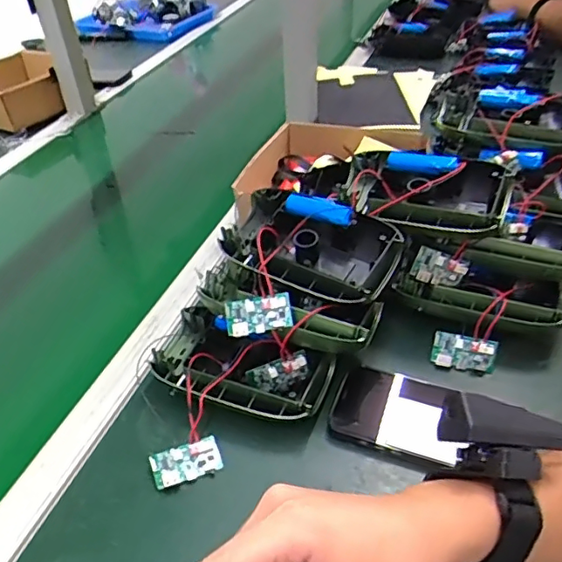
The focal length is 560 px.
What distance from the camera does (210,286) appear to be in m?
0.503

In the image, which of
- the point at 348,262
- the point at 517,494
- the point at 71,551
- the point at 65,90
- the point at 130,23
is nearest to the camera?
the point at 517,494

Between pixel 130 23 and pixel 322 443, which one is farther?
pixel 130 23

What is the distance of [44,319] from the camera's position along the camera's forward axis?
1.162 meters

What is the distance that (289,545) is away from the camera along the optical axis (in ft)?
0.850

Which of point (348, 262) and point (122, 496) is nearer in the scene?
point (122, 496)

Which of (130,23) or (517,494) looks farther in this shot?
(130,23)

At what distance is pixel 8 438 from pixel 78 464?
788 millimetres

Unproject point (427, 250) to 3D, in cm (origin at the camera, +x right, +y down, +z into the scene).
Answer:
(13.7, -2.8, 54.0)

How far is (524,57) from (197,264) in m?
0.707

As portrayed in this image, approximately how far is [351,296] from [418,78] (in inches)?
27.38

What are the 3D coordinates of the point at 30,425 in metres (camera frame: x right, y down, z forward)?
(-0.524, 0.302, 1.142)

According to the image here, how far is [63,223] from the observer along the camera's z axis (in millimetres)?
1143

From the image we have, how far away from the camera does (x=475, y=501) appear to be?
0.315 m

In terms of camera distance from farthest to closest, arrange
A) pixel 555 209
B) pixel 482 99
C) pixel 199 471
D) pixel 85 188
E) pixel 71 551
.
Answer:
1. pixel 85 188
2. pixel 482 99
3. pixel 555 209
4. pixel 199 471
5. pixel 71 551

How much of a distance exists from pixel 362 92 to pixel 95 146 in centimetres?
50.9

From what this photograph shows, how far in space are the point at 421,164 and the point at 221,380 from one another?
28.9 centimetres

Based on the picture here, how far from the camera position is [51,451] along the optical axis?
47.3 cm

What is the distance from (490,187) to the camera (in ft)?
1.811

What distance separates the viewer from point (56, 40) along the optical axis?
3.193ft

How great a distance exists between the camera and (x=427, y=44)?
1.155m

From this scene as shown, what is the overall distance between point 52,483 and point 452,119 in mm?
580

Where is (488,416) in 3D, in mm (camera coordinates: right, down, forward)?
(118, 78, 321)
